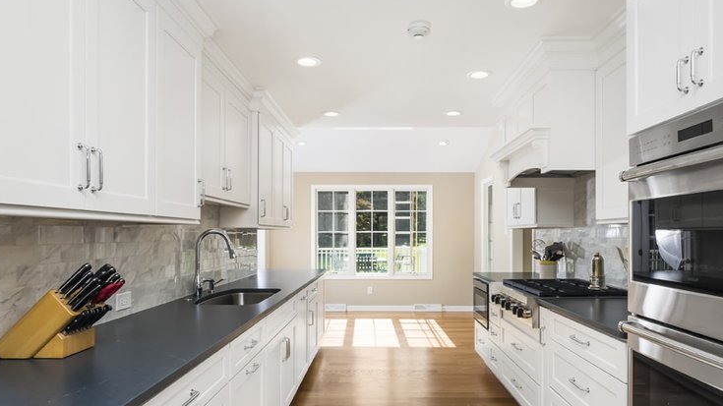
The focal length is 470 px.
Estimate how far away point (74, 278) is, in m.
1.540
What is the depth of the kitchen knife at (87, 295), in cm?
153.5
